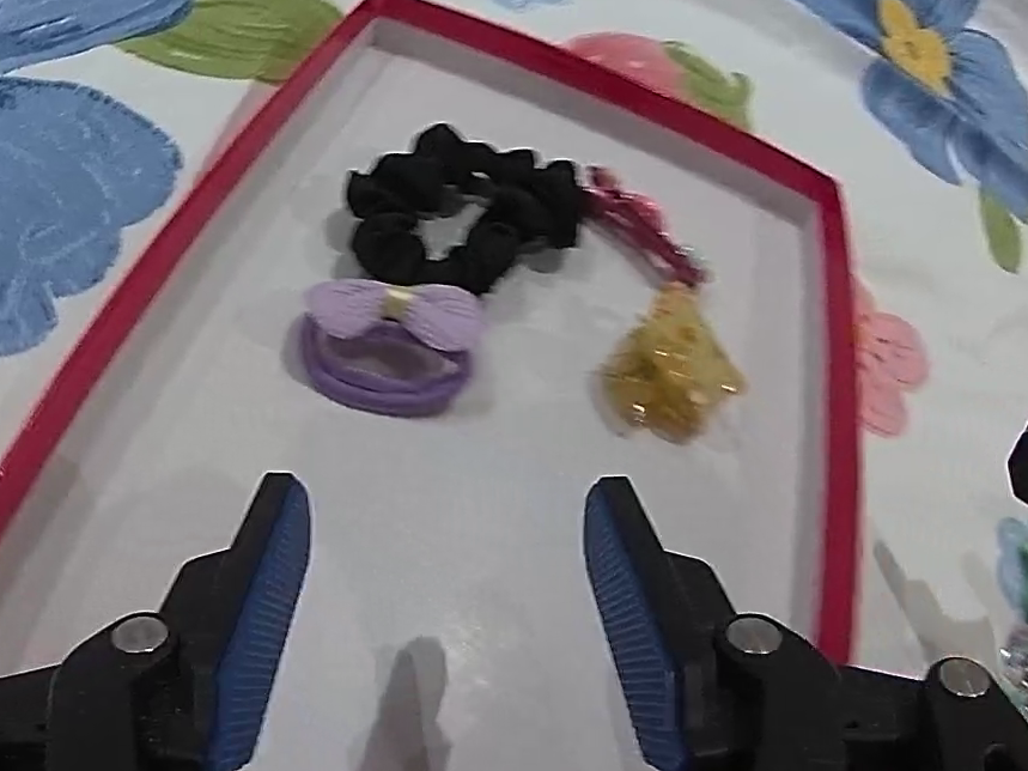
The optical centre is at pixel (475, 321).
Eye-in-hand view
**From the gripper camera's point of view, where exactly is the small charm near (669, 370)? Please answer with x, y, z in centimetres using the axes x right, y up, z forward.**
(6.5, -1.8, 20.8)

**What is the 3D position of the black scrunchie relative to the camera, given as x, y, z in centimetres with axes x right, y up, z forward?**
(2.9, 3.3, 23.2)

